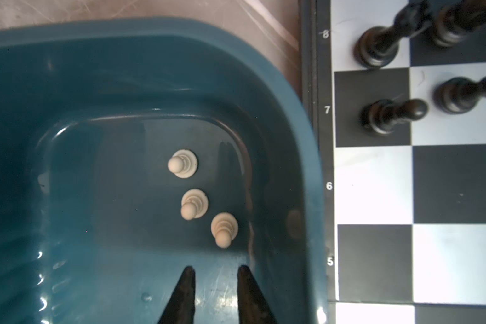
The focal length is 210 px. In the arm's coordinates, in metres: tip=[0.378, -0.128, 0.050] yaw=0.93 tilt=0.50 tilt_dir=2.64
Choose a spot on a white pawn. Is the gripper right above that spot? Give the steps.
White pawn: pixel (225, 226)
Going straight down, the gripper lands at: (218, 249)
Offset right in the picture ≈ 0.003 m
Offset up in the picture ≈ 0.014 m
Picture right, in the arm's axes = (cos(yaw), sin(yaw)) = (cos(0.93), sin(0.93)) = (0.598, 0.802)
Picture up, in the arm's axes = (-sin(yaw), cos(yaw)) = (-0.802, 0.598)
Move = offset right × picture right + offset up × picture up = 0.003 × (0.598, 0.802) + 0.014 × (-0.802, 0.598) = (-0.009, 0.011) m
New position = tip + move = (0.378, -0.128) + (-0.009, 0.011) = (0.369, -0.117) m
Length of the move = √((-0.009)² + 0.011²) = 0.014 m
Lined up (within 0.02 m)? 0.014 < 0.02, so yes
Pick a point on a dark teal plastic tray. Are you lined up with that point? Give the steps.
Dark teal plastic tray: pixel (61, 111)
Going straight down, the gripper lands at: (218, 249)
Offset right in the picture ≈ -0.089 m
Offset up in the picture ≈ 0.076 m
Picture right, in the arm's axes = (cos(yaw), sin(yaw)) = (cos(0.93), sin(0.93)) = (0.598, 0.802)
Picture up, in the arm's axes = (-sin(yaw), cos(yaw)) = (-0.802, 0.598)
Move = offset right × picture right + offset up × picture up = -0.089 × (0.598, 0.802) + 0.076 × (-0.802, 0.598) = (-0.114, -0.026) m
New position = tip + move = (0.378, -0.128) + (-0.114, -0.026) = (0.264, -0.154) m
Length of the move = √((-0.114)² + (-0.026)²) = 0.117 m
Lined up (within 0.02 m)? 0.117 ≥ 0.02, so no
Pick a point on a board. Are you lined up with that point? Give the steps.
Board: pixel (426, 189)
Going straight down, the gripper lands at: (218, 249)
Offset right in the picture ≈ 0.101 m
Offset up in the picture ≈ 0.037 m
Picture right, in the arm's axes = (cos(yaw), sin(yaw)) = (cos(0.93), sin(0.93)) = (0.598, 0.802)
Picture up, in the arm's axes = (-sin(yaw), cos(yaw)) = (-0.802, 0.598)
Move = offset right × picture right + offset up × picture up = 0.101 × (0.598, 0.802) + 0.037 × (-0.802, 0.598) = (0.031, 0.103) m
New position = tip + move = (0.378, -0.128) + (0.031, 0.103) = (0.409, -0.025) m
Length of the move = √(0.031² + 0.103²) = 0.108 m
Lined up (within 0.02 m)? 0.108 ≥ 0.02, so no
